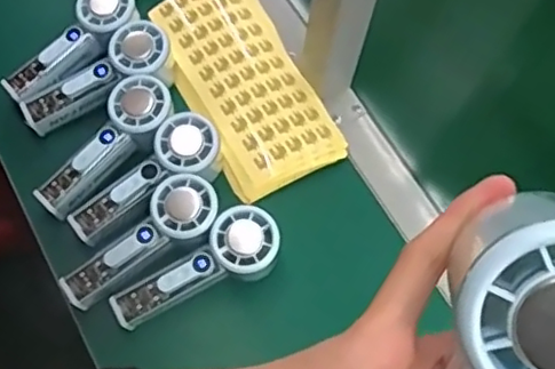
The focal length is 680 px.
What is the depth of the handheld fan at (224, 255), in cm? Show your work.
Edges: (125, 330), (273, 219)
Real size ~ 15.7 cm
Size in the image = sqrt((273 - 125)**2 + (330 - 219)**2) = 185 px
Depth = focal length * real size / size in the image = 680 * 15.7 / 185 = 57.7 cm
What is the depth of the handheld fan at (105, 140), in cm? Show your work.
Edges: (160, 80), (54, 216)
Real size ~ 16.0 cm
Size in the image = sqrt((160 - 54)**2 + (216 - 80)**2) = 172 px
Depth = focal length * real size / size in the image = 680 * 16.0 / 172 = 63.3 cm
